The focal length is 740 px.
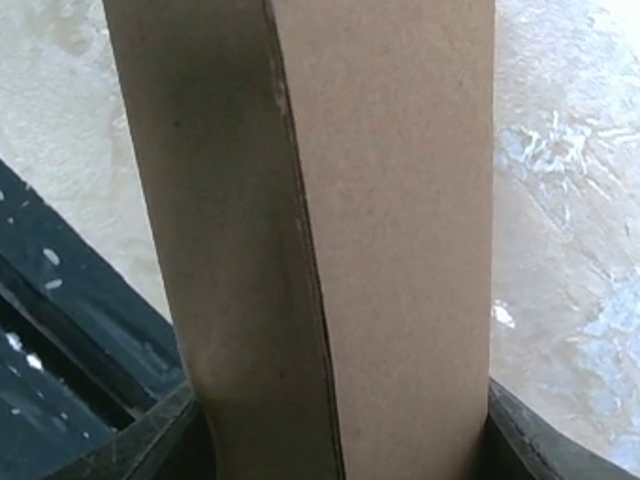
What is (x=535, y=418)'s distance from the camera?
110mm

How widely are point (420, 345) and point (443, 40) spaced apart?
0.041 metres

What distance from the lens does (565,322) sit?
207 mm

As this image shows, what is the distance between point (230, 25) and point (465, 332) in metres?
0.054

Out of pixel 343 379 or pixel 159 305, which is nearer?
pixel 343 379

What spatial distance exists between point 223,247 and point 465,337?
0.038 meters

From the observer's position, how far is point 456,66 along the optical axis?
0.098 meters

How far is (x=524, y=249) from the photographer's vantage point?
0.202m

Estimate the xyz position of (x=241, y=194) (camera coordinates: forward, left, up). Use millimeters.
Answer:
(95, 10, 6)

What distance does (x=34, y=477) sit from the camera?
0.247 metres

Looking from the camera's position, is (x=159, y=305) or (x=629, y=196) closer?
(x=629, y=196)

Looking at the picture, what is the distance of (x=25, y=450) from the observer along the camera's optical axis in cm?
24.5

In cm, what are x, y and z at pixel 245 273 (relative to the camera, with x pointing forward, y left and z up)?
(10.0, 1.0, -0.5)

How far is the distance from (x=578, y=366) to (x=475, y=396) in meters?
0.111

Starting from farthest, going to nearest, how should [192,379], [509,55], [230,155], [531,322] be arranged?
[531,322] > [509,55] > [192,379] > [230,155]

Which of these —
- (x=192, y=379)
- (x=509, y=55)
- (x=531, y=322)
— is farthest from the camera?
(x=531, y=322)

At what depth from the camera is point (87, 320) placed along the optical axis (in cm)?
23.1

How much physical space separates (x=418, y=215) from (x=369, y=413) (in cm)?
2.7

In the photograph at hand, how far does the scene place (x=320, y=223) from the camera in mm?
89

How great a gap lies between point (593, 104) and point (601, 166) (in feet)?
0.053

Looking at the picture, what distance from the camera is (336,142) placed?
0.286 ft

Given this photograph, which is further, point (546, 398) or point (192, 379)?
point (546, 398)

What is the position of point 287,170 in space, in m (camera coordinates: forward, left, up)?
(0.088, 0.004, 0.008)
